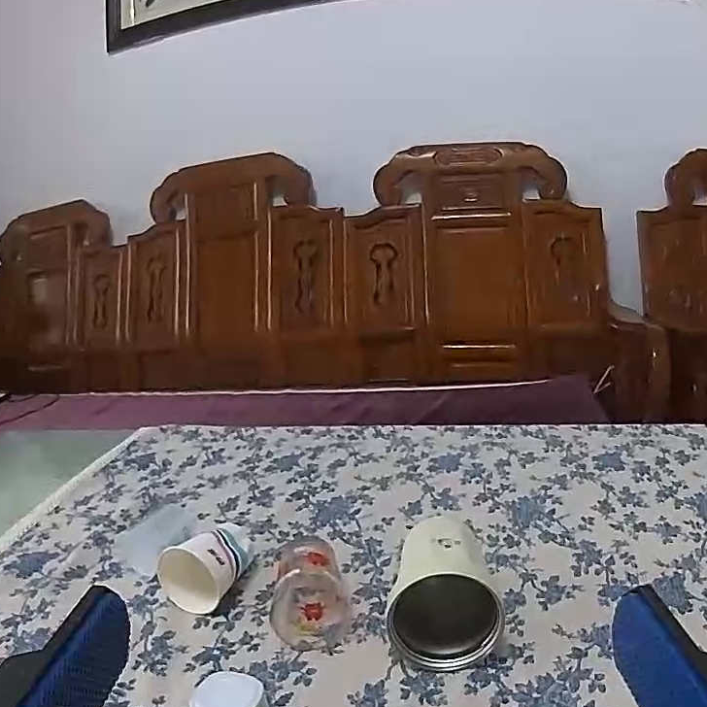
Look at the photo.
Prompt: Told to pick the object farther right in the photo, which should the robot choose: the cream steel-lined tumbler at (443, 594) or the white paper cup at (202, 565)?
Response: The cream steel-lined tumbler.

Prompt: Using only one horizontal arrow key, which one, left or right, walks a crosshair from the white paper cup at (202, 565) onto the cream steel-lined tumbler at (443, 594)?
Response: Right.

